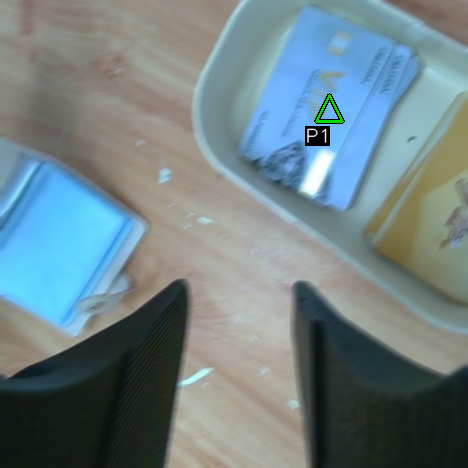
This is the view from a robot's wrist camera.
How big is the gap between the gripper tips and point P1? About 12.3 centimetres straight-line.
